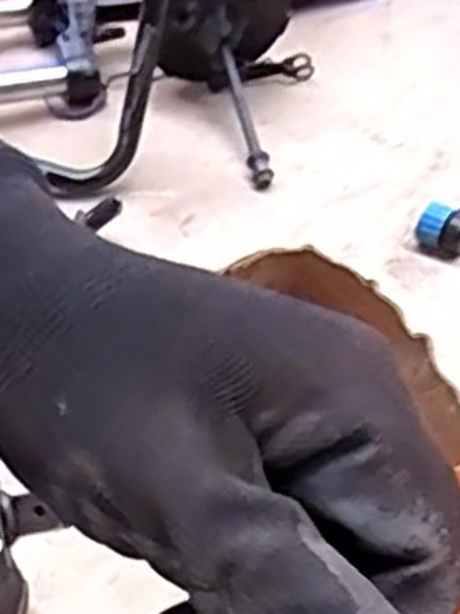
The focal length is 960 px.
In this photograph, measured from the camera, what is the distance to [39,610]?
0.521 metres

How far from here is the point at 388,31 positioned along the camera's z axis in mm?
994

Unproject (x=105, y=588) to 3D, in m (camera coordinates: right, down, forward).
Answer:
(-0.071, 0.162, 0.531)

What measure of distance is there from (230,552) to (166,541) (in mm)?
12

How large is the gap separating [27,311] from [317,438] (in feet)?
0.210

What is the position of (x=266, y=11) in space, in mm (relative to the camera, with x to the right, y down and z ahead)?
(30, -255, 897)

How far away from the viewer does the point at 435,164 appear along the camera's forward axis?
85.4cm

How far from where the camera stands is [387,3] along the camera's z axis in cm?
103.2

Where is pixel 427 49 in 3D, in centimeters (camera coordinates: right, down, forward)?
(18.2, -23.6, 96.4)

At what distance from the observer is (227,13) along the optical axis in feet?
2.856

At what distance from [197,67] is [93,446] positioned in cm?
76.3

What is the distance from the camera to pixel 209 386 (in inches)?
7.22

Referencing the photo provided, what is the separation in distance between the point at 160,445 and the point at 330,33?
35.10 inches

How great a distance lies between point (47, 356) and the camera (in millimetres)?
187

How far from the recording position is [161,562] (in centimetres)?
17.7

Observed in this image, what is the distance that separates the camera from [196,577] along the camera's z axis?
0.568ft

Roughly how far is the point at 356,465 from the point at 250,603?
3.7cm
